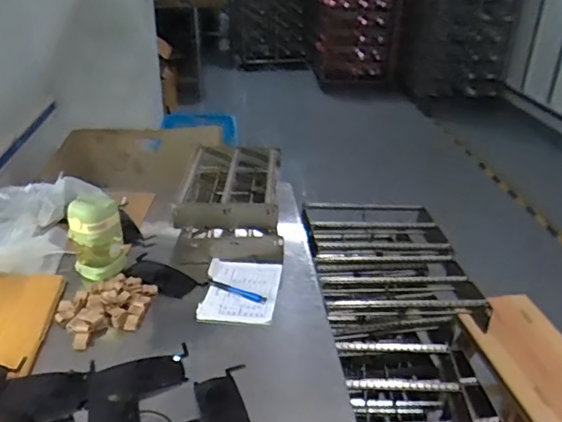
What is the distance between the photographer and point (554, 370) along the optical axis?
40.60 inches

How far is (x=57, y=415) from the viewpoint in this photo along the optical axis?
2.436 ft

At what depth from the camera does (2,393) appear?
80.1cm

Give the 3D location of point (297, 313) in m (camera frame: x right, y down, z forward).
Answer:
(0.029, 0.182, 0.939)

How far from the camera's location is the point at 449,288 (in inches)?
42.96

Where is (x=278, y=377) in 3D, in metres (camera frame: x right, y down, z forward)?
(-0.003, 0.247, 0.785)

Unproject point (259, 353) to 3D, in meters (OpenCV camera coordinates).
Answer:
(-0.033, 0.224, 0.831)

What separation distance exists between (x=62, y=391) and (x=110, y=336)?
0.110 meters

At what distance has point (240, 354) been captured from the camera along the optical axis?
2.703ft

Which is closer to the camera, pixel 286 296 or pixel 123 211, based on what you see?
pixel 286 296

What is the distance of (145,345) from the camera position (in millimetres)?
867

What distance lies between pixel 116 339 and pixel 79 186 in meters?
0.403

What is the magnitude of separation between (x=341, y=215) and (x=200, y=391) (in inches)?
24.22

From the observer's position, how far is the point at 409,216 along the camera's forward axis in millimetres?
1296

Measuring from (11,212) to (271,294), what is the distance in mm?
549

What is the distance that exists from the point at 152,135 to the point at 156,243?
1.291 m

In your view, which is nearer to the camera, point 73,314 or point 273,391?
point 273,391

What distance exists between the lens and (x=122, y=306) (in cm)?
91.6

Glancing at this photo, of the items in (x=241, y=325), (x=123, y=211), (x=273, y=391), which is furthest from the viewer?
(x=123, y=211)

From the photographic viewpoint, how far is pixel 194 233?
3.525 feet

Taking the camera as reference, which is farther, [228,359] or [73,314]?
[73,314]

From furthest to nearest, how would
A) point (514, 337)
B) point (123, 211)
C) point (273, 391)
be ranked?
point (123, 211) → point (514, 337) → point (273, 391)

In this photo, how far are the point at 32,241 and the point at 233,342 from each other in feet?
1.588
